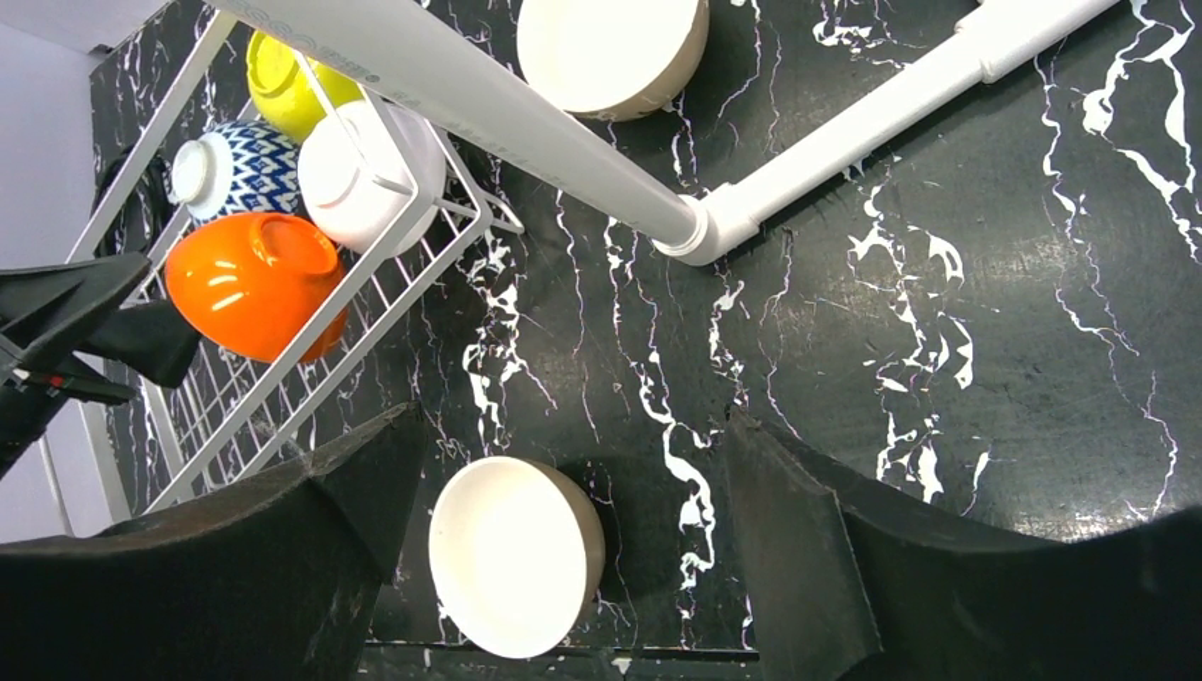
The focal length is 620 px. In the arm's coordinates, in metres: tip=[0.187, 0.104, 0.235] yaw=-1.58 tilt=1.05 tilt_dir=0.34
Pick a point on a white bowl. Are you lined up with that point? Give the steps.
White bowl: pixel (515, 524)
Going straight down, the gripper lands at: (789, 403)
Offset right in the picture ≈ -0.175 m
Offset up in the picture ≈ -0.079 m
Picture right, in the arm's axes = (cos(yaw), sin(yaw)) = (cos(-1.58), sin(-1.58)) = (-0.009, -1.000)
Picture up, in the arm's axes = (-sin(yaw), cos(yaw)) = (1.000, -0.009)
Move = offset right × picture right + offset up × picture up = -0.175 × (-0.009, -1.000) + (-0.079) × (1.000, -0.009) = (-0.077, 0.176) m
Goal = tip + move = (0.187, 0.104) + (-0.077, 0.176) = (0.110, 0.280) m
Distance to move = √((-0.077)² + 0.176²) = 0.192 m
Lined up (within 0.02 m)? 0.192 ≥ 0.02, so no
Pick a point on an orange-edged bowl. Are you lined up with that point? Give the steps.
Orange-edged bowl: pixel (257, 273)
Going straight down, the gripper lands at: (789, 403)
Offset right in the picture ≈ -0.294 m
Offset up in the picture ≈ 0.083 m
Picture right, in the arm's axes = (cos(yaw), sin(yaw)) = (cos(-1.58), sin(-1.58)) = (-0.009, -1.000)
Picture up, in the arm's axes = (-sin(yaw), cos(yaw)) = (1.000, -0.009)
Move = offset right × picture right + offset up × picture up = -0.294 × (-0.009, -1.000) + 0.083 × (1.000, -0.009) = (0.086, 0.293) m
Goal = tip + move = (0.187, 0.104) + (0.086, 0.293) = (0.273, 0.397) m
Distance to move = √(0.086² + 0.293²) = 0.305 m
Lined up (within 0.02 m)? 0.305 ≥ 0.02, so no
